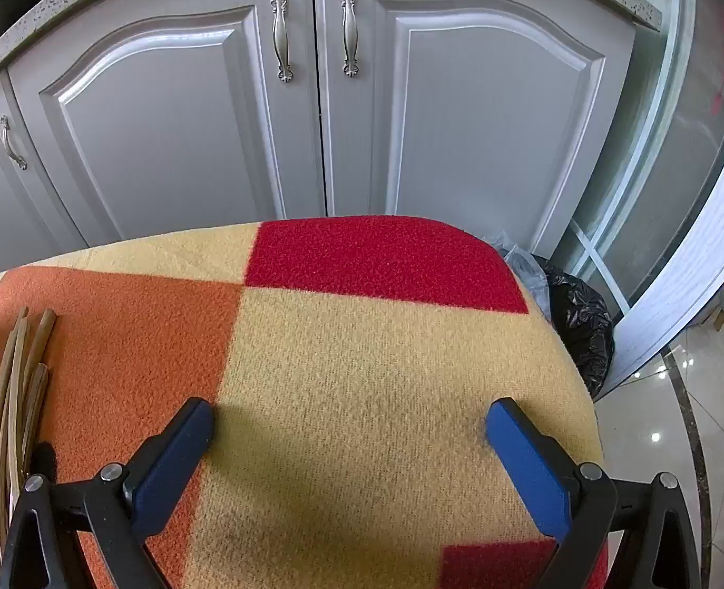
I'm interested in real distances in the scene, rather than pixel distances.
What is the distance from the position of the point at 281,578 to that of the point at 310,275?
123mm

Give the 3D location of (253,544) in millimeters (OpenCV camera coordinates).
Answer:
(-34, 79, 76)

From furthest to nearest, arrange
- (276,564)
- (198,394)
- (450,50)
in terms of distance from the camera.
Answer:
(450,50) → (198,394) → (276,564)

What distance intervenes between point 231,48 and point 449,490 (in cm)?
41.1

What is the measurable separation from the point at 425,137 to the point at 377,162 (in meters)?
0.073

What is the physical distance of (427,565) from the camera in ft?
0.242

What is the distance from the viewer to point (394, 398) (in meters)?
0.111

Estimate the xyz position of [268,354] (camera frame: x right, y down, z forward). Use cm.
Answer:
(-3.6, 2.3, 12.0)

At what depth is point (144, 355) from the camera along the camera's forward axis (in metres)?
0.117

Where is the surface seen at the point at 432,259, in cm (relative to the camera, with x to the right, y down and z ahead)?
(3.4, -1.7, 15.3)

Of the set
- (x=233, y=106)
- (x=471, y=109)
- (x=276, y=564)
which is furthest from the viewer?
(x=471, y=109)

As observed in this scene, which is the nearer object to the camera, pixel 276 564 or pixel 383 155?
pixel 276 564

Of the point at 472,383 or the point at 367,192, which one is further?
the point at 367,192

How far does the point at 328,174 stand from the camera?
0.414m

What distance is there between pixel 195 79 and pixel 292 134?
14.3 cm

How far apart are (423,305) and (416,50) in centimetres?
32.1

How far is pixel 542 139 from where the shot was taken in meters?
0.381

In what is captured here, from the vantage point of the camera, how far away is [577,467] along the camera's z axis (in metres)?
0.065

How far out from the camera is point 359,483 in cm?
9.2

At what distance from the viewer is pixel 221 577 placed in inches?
2.64

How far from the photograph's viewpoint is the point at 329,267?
14.8 centimetres

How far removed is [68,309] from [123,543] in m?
0.159
